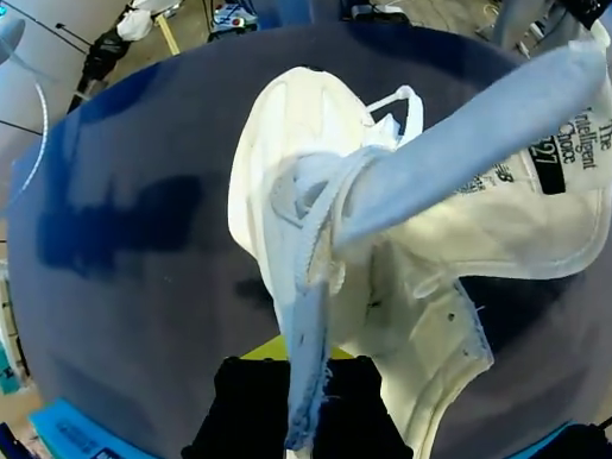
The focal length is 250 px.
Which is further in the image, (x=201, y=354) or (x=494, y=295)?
(x=201, y=354)

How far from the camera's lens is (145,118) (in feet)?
0.84

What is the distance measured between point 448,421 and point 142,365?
0.40 metres

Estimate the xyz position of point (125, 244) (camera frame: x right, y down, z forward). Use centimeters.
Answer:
(-22.2, 1.7, 25.2)

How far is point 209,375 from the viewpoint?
23.2 cm

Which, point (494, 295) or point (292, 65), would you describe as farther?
point (292, 65)

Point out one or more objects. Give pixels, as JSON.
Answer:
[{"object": "shoe", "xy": [314, 173]}]

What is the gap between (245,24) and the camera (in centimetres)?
69.1

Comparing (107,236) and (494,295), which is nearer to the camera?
(494,295)

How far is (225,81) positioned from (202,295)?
24.1cm

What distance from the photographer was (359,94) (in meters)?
0.23

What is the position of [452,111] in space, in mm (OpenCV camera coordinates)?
(156, -127, 213)

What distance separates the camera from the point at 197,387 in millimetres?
233

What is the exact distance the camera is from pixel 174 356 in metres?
0.24

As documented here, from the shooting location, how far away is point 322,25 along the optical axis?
0.23 meters

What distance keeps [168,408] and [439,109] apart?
0.49 meters

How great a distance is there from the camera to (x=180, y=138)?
0.813ft

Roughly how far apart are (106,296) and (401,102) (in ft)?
1.42
